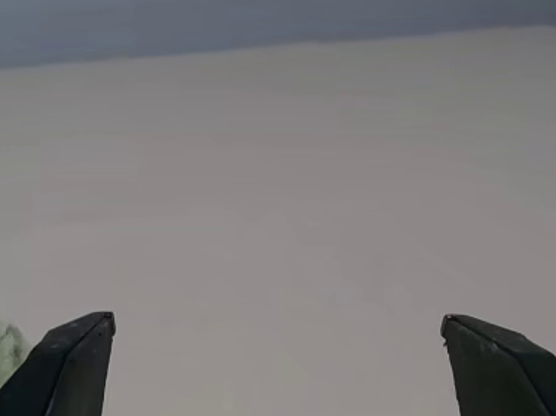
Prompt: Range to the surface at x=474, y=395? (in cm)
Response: 11 cm

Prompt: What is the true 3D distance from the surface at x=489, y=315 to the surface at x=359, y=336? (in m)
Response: 0.07 m

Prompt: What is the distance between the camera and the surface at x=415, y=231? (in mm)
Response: 398 mm

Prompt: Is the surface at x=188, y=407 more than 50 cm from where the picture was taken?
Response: nope

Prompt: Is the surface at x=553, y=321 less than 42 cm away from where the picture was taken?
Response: yep

